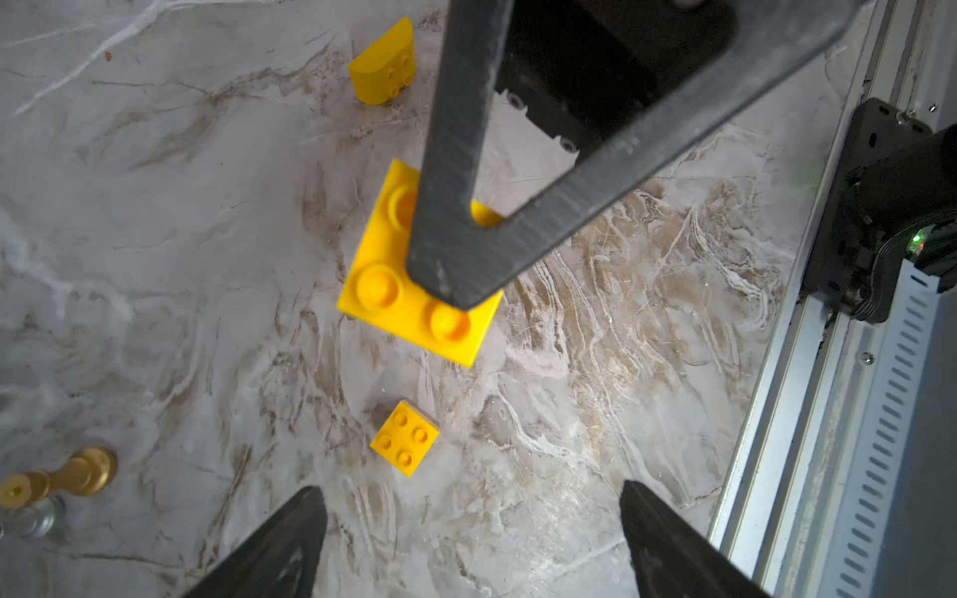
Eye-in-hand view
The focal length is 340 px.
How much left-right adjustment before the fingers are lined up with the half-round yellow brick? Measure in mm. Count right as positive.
-70
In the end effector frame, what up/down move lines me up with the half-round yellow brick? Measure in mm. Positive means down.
-130
